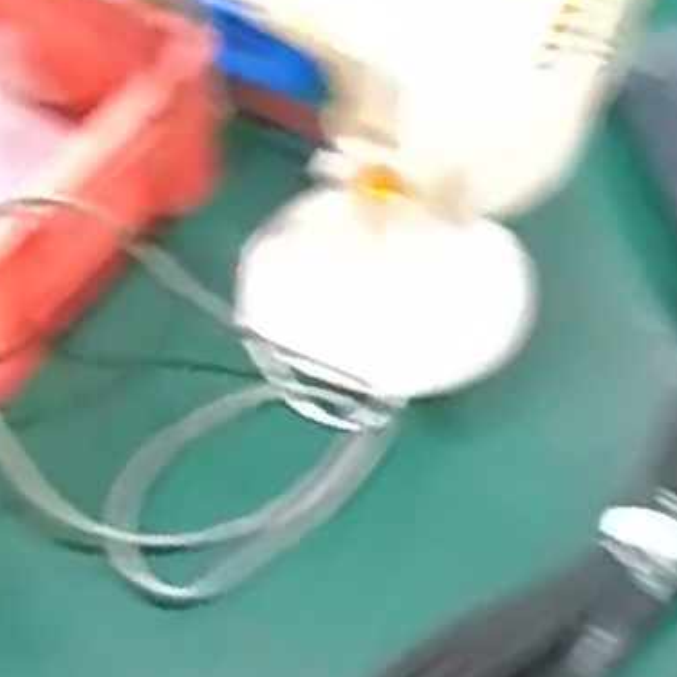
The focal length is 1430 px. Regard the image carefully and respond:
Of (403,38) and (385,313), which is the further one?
(385,313)

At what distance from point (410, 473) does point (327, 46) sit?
9.81 inches

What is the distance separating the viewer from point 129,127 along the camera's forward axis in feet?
2.822

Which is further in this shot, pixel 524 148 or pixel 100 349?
pixel 100 349

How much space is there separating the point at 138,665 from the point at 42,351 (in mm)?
209

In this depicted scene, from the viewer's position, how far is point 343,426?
0.864 m

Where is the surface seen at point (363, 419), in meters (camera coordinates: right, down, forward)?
(0.016, 0.049, 0.867)

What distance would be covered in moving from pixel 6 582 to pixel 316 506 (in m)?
0.186

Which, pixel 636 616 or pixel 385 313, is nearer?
pixel 636 616

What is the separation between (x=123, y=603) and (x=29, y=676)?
70 millimetres

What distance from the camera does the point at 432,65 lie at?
72.2cm

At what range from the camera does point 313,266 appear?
930mm

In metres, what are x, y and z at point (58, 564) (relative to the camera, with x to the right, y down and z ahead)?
(-0.162, 0.131, 0.837)

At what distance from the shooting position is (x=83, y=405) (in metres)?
0.923

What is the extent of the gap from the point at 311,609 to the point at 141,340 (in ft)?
0.721

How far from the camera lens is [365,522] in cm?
82.5

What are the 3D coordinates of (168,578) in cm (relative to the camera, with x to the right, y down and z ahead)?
(-9.6, 13.7, 81.9)

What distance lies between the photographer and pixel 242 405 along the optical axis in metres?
0.879

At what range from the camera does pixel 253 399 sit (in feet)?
2.893

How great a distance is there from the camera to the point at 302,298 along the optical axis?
921 mm

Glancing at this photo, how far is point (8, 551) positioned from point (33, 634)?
1.98 inches
